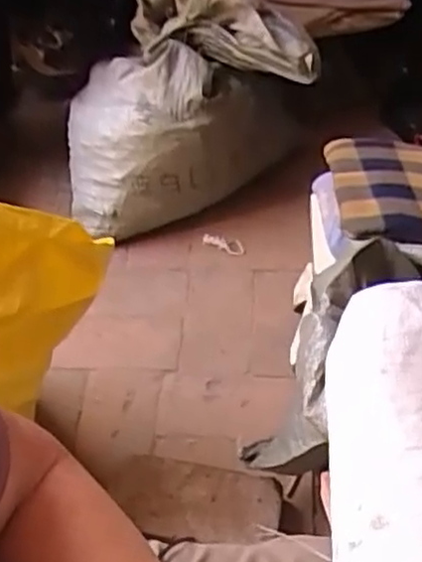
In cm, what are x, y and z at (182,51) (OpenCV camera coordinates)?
(-4.1, -33.9, 108.3)

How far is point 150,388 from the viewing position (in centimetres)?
105.9

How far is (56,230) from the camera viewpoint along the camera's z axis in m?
0.701

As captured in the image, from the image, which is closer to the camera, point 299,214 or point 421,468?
point 421,468

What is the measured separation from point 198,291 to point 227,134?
25.8cm

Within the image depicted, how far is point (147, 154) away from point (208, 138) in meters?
0.098

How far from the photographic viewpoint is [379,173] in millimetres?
927

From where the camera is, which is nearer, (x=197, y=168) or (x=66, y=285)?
(x=66, y=285)

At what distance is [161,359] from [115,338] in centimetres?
8.1

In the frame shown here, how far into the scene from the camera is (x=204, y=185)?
3.917 ft

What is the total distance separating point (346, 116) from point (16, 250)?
79.8 centimetres

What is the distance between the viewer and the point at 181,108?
1.110 m

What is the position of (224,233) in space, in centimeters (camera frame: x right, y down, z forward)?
(2.5, -8.0, 123.9)

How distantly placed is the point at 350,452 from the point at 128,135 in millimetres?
765

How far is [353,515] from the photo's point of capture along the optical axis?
1.475ft

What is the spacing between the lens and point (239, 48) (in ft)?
3.590

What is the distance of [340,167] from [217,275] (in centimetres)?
31.6

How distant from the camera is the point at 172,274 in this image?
1.187m

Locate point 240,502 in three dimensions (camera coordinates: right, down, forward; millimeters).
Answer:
(37, 279, 881)

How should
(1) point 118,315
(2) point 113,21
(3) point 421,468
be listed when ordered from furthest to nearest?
(2) point 113,21
(1) point 118,315
(3) point 421,468

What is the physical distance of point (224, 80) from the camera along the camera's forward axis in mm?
1144

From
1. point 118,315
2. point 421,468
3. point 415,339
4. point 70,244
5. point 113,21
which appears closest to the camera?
point 421,468

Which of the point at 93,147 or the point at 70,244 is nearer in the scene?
the point at 70,244
